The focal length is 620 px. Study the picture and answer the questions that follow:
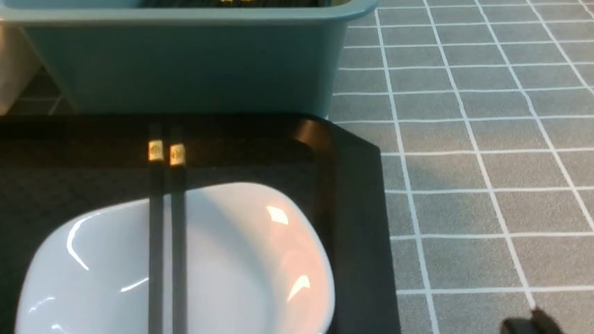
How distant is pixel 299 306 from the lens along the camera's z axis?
267 mm

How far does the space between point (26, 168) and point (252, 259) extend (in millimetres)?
180

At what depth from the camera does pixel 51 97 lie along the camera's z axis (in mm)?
472

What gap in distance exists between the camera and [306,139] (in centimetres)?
40.8

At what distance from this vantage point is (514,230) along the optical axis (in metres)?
0.350

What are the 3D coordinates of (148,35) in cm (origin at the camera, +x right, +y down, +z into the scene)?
(-8.6, -7.7, 38.2)

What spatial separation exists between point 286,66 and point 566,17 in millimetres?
331

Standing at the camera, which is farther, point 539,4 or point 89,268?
point 539,4

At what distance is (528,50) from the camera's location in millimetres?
530

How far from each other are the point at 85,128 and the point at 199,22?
0.115 meters

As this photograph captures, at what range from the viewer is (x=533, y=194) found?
37.6 centimetres

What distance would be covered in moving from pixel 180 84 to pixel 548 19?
36.1cm

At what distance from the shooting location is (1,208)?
37.0cm

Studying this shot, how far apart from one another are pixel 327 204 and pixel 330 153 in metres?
0.043

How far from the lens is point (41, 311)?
271mm

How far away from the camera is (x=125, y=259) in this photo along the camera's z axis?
0.305m

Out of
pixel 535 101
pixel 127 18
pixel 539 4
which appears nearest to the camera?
pixel 127 18

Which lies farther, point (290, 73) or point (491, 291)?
point (290, 73)

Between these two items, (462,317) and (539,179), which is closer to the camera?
(462,317)

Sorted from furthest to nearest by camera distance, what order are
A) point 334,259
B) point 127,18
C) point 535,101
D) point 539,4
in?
1. point 539,4
2. point 535,101
3. point 127,18
4. point 334,259

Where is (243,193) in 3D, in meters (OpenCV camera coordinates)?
(-0.026, 0.013, 0.310)

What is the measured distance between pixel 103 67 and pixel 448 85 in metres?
0.250

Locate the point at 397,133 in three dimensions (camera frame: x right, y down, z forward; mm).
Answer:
(70, -24, 434)
